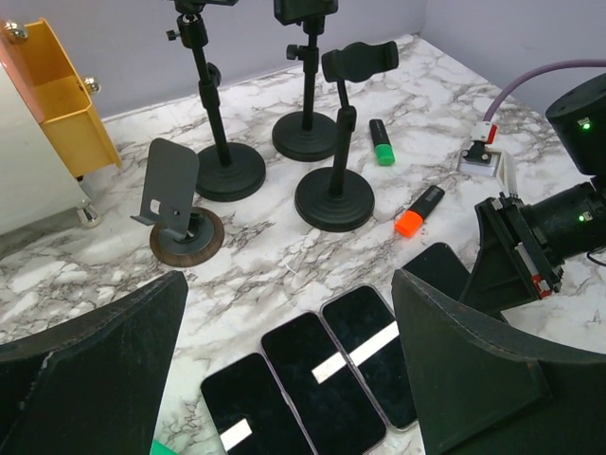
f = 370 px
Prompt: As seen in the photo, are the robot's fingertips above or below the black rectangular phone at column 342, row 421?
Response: above

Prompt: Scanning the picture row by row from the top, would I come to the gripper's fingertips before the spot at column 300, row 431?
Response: yes

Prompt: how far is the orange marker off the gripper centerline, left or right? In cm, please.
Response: right 15.0

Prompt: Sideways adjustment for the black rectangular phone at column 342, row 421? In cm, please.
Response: right 4.1

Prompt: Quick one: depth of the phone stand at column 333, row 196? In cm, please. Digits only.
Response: 50.9

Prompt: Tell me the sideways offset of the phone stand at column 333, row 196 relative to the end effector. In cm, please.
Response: right 4.5

